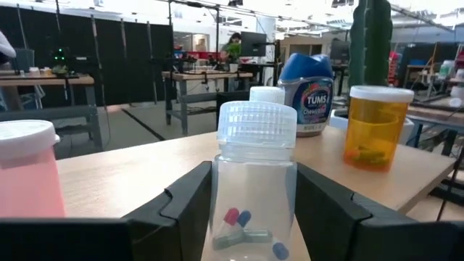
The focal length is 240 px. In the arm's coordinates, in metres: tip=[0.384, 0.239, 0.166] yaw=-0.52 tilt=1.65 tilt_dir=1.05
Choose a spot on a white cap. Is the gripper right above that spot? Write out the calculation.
White cap: at (257, 122)
Going straight down, the gripper lands at: (251, 237)
Offset right in the image ≈ -0.002 m
Offset up in the image ≈ -0.011 m, ignoring height (the point only appears above the landing spot because of the viewpoint)
Image right, in the arm's axes = (cos(yaw), sin(yaw)) = (cos(-0.52), sin(-0.52)) = (0.868, -0.497)
Image up, in the arm's axes = (-sin(yaw), cos(yaw)) = (0.497, 0.868)
Move = offset right · image right + offset up · image up = -0.002 · (0.868, -0.497) + (-0.011) · (0.497, 0.868) = (-0.007, -0.009) m
New position = tip + move = (0.384, 0.239) + (-0.007, -0.009) = (0.377, 0.230) m
Distance to move = √((-0.007)² + (-0.009)²) = 0.011 m
Lined up (within 0.02 m)? 0.011 < 0.02, so yes
